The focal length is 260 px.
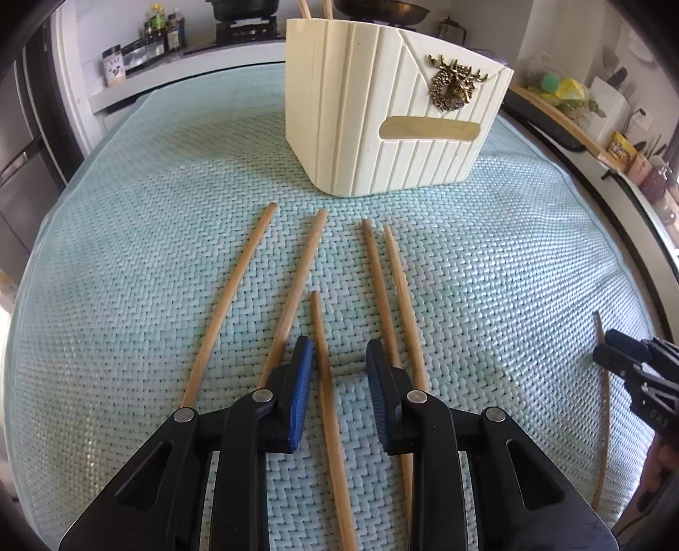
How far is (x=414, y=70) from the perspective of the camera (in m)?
0.110

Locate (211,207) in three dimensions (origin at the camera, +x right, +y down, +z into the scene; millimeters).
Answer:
(-94, -55, 176)

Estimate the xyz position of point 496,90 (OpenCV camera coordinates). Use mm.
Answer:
(121, -144, 131)

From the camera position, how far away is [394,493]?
0.092 metres

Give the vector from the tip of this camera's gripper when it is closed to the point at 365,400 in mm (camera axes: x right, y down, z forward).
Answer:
(14, 23, -14)

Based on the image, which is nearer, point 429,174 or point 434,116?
point 434,116

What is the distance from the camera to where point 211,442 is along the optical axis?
0.064 metres

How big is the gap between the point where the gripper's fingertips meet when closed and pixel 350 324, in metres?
0.016

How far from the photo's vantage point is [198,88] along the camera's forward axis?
1.124 feet

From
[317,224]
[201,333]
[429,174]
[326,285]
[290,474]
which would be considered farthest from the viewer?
[429,174]

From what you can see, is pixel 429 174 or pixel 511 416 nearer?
pixel 511 416

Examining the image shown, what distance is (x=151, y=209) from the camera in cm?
17.1

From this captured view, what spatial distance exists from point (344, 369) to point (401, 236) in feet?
0.317

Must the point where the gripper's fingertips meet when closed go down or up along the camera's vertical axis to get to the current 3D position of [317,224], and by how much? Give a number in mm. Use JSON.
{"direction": "up", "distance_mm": 72}

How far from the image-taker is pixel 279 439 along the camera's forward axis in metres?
0.066

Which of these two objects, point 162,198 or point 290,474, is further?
point 162,198

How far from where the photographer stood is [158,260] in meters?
0.147

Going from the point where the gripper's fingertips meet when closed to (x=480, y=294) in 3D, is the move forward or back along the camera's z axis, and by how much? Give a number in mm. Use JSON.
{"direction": "forward", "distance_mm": 24}

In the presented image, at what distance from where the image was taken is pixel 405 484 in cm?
9.4

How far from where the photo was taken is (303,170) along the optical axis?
20.6cm

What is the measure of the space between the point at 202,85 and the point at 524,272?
585 millimetres

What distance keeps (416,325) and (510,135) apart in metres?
0.457

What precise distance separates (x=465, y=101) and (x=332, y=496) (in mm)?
241

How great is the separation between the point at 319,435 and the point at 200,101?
458mm

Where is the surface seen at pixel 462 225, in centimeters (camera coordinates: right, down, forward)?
(9.9, -4.4, 18.6)

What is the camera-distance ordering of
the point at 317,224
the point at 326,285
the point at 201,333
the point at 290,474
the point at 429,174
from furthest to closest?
the point at 429,174 → the point at 317,224 → the point at 326,285 → the point at 201,333 → the point at 290,474

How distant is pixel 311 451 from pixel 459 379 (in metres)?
0.085
